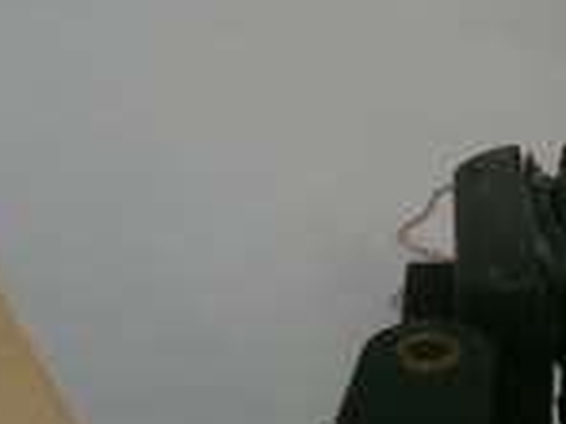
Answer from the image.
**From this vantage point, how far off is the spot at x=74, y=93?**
20.2 centimeters

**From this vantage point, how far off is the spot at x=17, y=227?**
19.2 centimeters

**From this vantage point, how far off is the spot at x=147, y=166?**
18.9 centimeters

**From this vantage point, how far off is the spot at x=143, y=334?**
17.3 centimeters

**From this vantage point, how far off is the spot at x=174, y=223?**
18.1 centimeters

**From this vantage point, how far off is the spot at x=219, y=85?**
19.1 centimeters

